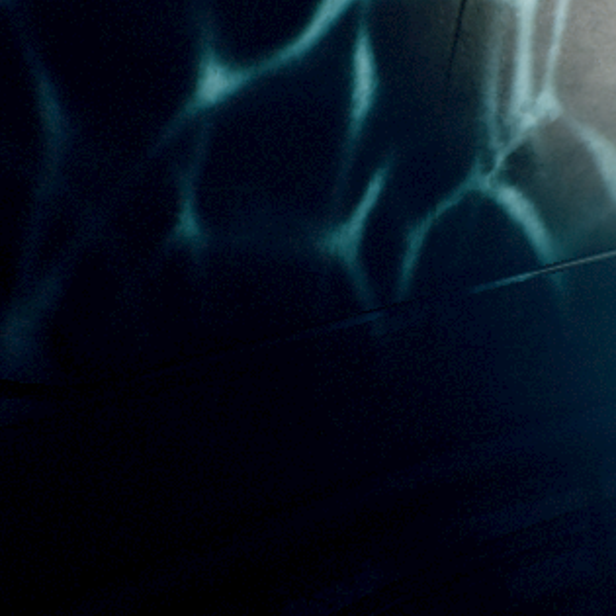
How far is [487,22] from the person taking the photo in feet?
6.86

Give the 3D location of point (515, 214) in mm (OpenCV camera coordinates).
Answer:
(945, -429, 2708)

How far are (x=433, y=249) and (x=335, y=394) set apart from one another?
0.75m

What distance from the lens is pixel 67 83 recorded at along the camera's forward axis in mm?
1737

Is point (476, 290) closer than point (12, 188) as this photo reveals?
No

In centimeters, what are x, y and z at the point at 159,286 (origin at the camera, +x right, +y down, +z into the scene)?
(-48, -9, 221)

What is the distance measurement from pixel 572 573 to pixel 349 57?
272 cm

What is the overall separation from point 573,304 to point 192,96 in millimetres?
2073

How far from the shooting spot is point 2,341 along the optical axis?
2.05 m

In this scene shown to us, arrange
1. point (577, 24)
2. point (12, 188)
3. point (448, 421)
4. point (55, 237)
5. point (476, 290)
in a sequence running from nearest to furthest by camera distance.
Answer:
point (12, 188) → point (55, 237) → point (577, 24) → point (476, 290) → point (448, 421)

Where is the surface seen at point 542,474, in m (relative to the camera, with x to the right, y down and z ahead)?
(1.17, 0.82, 3.07)

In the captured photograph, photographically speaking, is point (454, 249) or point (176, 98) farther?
point (454, 249)

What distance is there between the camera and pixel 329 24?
1.90 meters

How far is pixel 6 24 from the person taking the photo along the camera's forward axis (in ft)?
5.20

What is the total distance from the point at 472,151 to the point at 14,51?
164 centimetres

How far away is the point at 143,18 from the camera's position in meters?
1.68

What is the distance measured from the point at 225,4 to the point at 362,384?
1607mm

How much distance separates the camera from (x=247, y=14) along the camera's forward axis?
1.78 m

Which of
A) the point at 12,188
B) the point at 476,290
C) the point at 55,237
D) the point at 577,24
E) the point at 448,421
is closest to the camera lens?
the point at 12,188

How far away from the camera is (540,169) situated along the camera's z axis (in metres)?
2.61

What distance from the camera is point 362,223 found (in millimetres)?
2476

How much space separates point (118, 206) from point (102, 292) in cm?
29

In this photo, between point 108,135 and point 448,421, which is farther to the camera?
point 448,421
